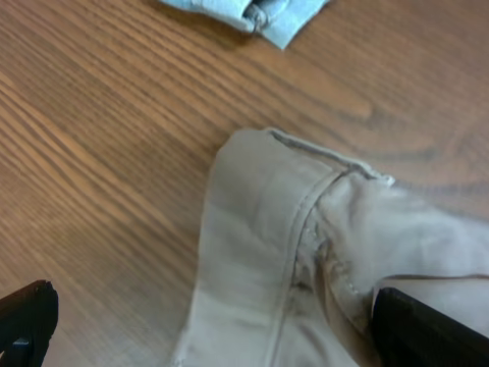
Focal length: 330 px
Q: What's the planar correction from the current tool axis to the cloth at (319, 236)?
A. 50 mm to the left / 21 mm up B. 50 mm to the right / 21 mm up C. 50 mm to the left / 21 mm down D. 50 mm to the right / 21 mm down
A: D.
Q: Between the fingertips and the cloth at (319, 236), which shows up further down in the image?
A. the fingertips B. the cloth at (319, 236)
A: A.
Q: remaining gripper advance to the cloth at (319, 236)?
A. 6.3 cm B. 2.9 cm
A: A.
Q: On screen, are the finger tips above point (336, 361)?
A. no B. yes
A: B.
